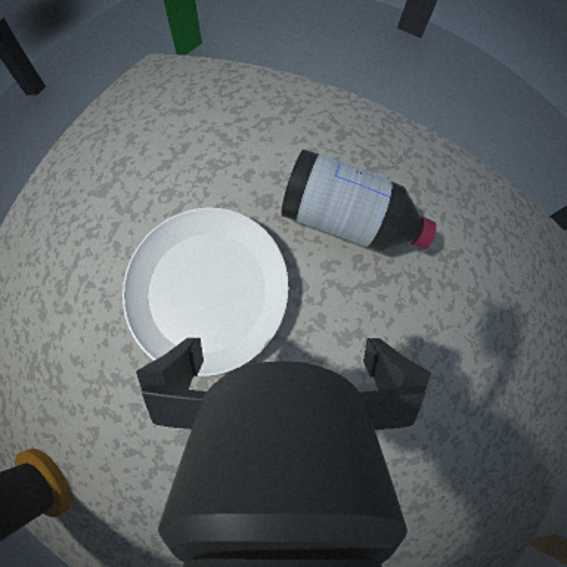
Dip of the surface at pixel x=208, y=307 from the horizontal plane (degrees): 0°
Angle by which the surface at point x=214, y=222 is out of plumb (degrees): 47°
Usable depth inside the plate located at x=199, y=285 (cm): 1.8cm
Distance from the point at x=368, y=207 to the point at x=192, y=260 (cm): 16.6cm
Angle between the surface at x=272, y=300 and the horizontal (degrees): 41°
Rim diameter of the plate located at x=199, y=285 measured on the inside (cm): 14.9cm
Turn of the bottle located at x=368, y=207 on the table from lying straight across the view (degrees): 20°
